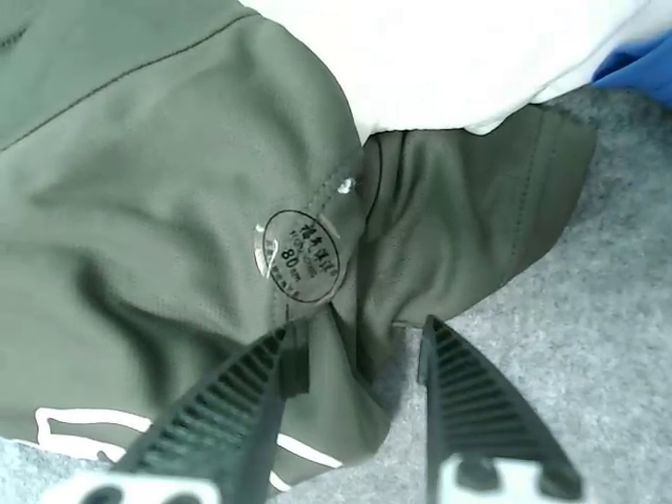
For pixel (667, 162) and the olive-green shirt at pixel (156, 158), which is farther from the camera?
pixel (667, 162)
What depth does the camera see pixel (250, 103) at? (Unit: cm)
about 13.9cm
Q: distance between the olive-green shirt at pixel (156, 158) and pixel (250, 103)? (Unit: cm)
about 3.2cm
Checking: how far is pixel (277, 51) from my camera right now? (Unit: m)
about 0.142m
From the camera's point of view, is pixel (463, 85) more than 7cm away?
yes
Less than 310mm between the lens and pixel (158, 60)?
yes
